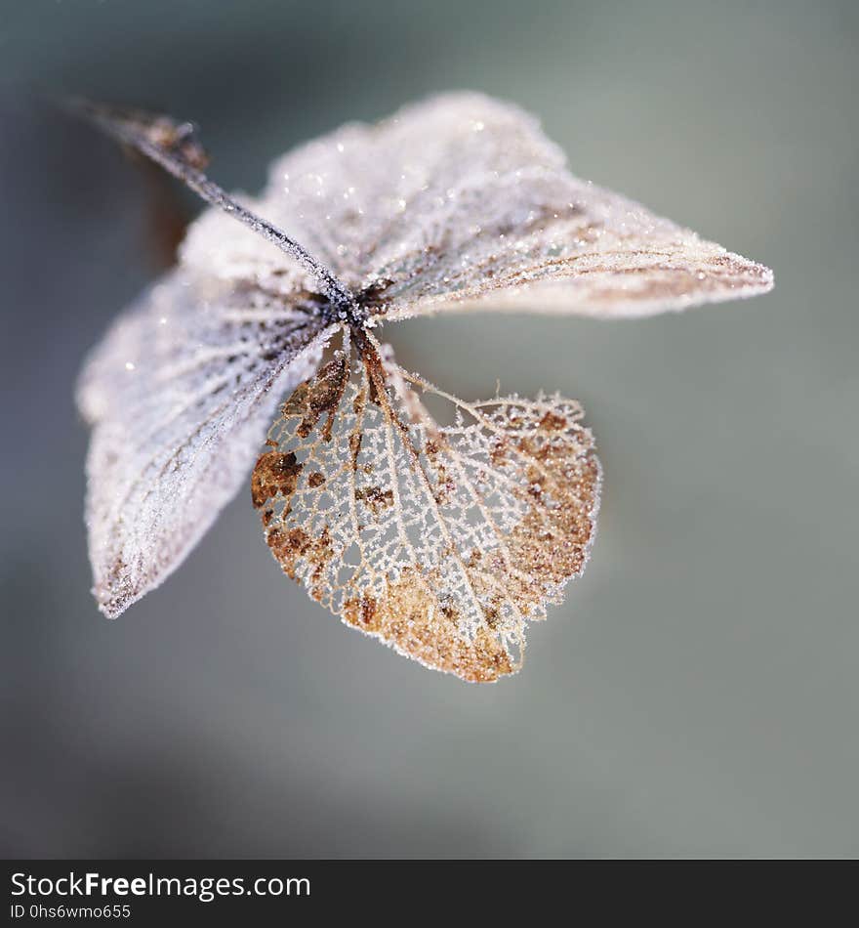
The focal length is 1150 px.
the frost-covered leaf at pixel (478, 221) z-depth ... 44 mm.
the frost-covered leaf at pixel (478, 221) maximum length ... 22 mm.
